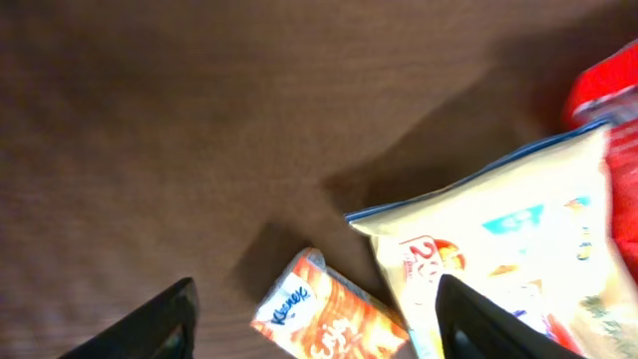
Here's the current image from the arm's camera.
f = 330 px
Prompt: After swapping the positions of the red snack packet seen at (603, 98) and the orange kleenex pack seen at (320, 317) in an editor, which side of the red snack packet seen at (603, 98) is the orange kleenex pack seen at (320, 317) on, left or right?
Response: Right.

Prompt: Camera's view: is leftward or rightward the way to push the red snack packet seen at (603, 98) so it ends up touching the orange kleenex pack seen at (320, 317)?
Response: Leftward.

